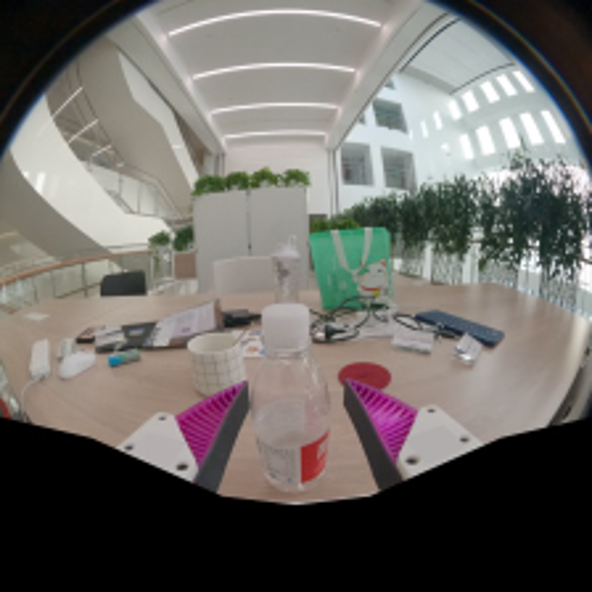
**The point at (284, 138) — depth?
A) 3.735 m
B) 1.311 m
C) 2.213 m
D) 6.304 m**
D)

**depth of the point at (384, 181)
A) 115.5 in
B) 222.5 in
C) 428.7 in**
B)

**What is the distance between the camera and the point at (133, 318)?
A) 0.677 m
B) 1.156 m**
A)

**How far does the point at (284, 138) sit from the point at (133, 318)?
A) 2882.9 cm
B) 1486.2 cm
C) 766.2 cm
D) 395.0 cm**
C)

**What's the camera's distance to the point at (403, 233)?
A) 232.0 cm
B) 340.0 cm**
B)

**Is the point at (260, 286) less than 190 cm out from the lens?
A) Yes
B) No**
A)

